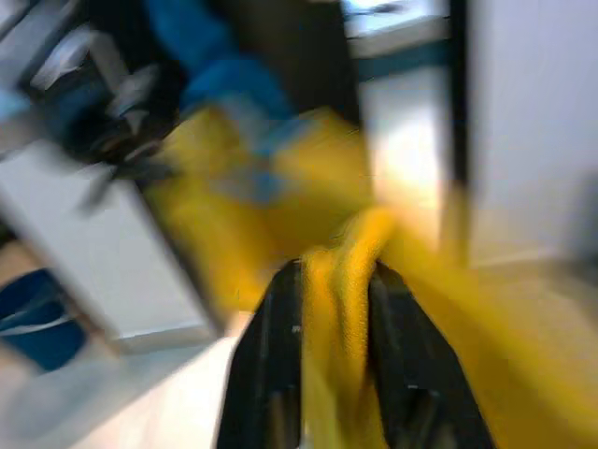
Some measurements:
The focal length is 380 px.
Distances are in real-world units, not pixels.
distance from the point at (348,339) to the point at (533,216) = 98.6 cm
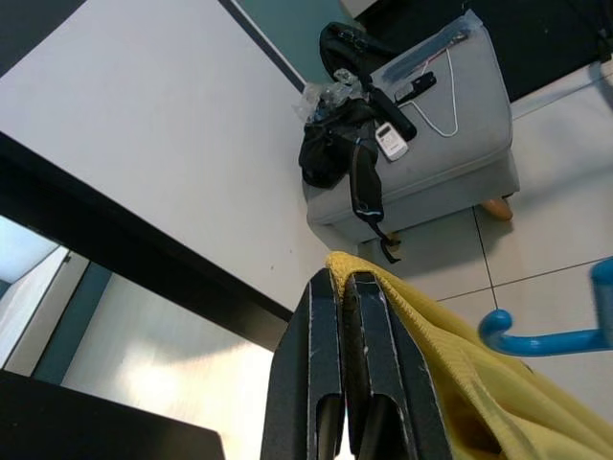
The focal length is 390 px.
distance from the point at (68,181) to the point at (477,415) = 69.1 cm
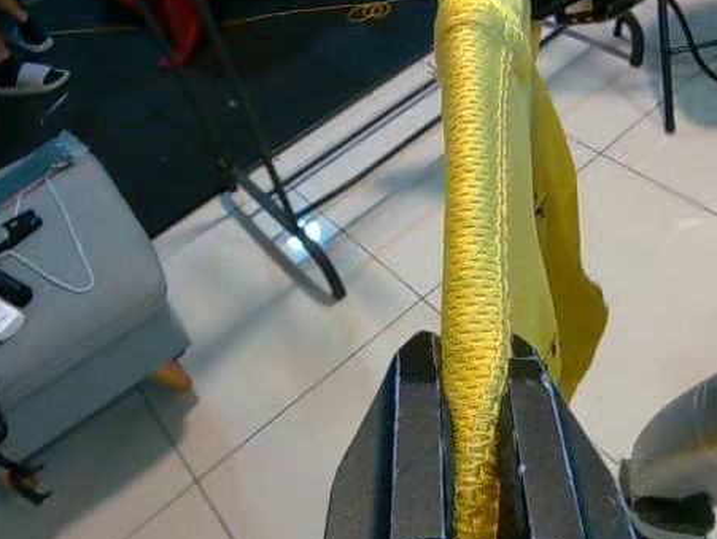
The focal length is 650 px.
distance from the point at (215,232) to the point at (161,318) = 45.4 cm
